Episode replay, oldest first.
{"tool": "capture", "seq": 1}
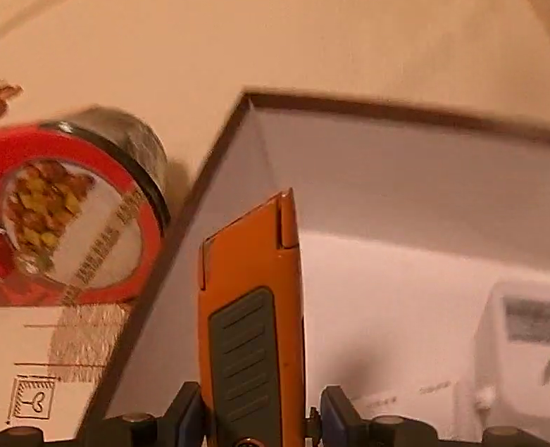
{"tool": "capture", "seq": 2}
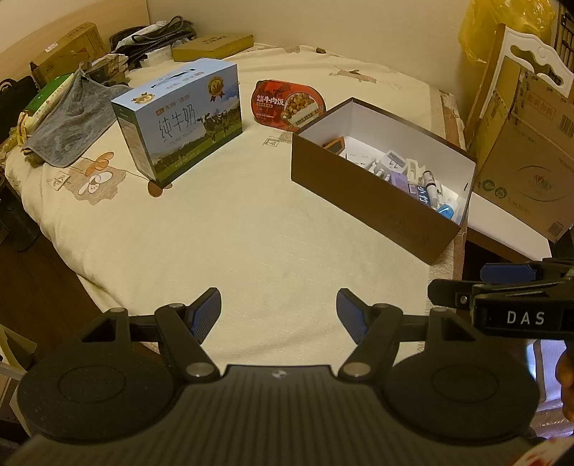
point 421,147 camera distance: 540 mm.
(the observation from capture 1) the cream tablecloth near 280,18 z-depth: 509 mm.
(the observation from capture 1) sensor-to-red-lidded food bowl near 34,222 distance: 299 mm.
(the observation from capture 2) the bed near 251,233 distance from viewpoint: 482 mm.
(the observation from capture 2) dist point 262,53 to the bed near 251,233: 1059 mm.
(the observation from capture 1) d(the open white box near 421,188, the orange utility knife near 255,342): 168 mm.
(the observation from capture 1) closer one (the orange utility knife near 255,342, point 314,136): The orange utility knife near 255,342.
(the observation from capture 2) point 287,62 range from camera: 1023 mm.
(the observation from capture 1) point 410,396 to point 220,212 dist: 124 mm.
